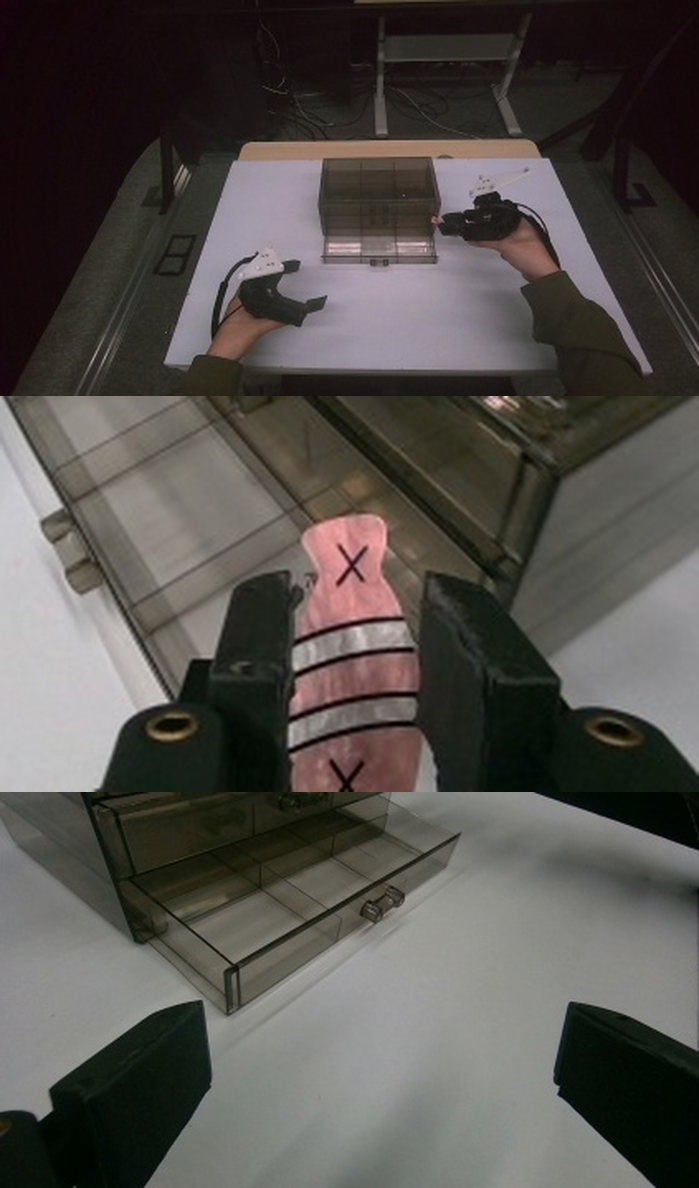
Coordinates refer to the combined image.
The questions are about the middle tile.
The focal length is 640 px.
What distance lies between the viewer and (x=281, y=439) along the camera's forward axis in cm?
20.3

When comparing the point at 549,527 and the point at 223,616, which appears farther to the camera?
the point at 223,616

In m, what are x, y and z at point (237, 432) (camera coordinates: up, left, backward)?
(0.059, 0.041, -0.230)

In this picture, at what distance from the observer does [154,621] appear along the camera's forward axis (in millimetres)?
213

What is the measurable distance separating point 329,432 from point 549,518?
73mm

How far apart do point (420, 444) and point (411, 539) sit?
0.096 ft

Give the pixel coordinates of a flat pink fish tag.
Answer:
[346, 711]

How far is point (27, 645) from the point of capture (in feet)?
0.691

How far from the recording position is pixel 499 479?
4.82 inches

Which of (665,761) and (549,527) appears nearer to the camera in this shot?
(665,761)

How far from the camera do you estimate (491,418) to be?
0.116 metres

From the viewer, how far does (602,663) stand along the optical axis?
0.203 m

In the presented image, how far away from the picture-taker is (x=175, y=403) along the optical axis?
0.262 meters

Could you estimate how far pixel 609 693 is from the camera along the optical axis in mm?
198

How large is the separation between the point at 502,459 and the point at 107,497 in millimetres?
174

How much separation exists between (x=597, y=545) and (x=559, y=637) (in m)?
0.050

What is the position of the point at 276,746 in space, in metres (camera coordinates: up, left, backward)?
(-0.017, 0.008, -0.070)
